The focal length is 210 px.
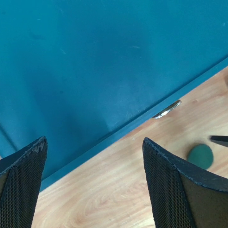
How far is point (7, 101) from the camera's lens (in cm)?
17.2

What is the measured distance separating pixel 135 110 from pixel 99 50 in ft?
0.219

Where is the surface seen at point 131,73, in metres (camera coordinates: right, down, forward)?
(0.016, -0.038, 0.199)

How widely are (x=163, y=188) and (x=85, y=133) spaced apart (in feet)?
0.335

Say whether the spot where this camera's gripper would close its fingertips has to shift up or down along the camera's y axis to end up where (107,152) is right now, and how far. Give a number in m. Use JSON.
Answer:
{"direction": "down", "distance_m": 0.046}

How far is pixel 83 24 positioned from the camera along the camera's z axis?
18.5 centimetres

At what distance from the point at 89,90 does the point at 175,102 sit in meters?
0.107

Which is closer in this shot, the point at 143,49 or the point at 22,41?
the point at 22,41

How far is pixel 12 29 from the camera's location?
170mm

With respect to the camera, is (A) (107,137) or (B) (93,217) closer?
(A) (107,137)

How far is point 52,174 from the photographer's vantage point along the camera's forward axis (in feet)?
0.600

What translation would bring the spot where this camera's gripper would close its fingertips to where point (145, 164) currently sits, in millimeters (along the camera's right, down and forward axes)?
(36, 15, -5)

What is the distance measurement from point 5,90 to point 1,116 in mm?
23

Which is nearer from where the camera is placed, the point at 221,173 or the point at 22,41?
the point at 22,41

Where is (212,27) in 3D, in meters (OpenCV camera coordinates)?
(0.098, -0.086, 0.214)

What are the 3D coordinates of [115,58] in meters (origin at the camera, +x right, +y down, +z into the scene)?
(0.001, -0.052, 0.195)

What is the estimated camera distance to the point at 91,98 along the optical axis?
7.54 inches

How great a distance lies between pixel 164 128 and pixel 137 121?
7.57 inches

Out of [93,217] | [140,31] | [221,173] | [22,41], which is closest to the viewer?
[22,41]

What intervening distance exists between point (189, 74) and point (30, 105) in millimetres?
156

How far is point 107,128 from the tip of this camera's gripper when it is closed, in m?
0.049

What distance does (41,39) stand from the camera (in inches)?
6.95

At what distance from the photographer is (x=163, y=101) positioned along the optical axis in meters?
0.204

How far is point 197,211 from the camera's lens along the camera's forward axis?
0.073 metres

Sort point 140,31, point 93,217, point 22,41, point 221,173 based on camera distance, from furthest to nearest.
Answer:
point 221,173 > point 93,217 > point 140,31 > point 22,41

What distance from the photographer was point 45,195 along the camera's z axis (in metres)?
0.337

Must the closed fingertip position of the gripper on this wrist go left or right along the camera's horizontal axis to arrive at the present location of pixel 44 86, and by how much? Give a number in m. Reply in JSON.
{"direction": "left", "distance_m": 0.048}
